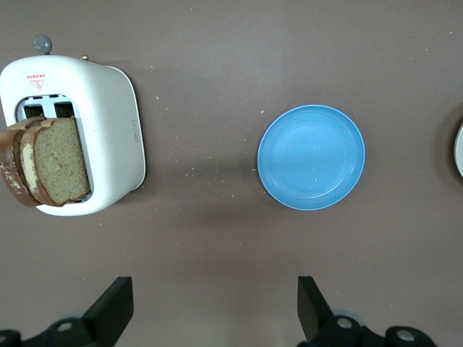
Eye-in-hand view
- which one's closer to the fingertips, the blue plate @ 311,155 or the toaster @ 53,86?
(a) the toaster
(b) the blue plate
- (a)
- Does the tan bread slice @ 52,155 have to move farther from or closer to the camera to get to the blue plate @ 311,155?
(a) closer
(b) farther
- (b)
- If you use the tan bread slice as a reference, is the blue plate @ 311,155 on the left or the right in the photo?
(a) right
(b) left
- (a)
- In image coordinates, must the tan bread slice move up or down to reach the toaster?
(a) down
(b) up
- (b)
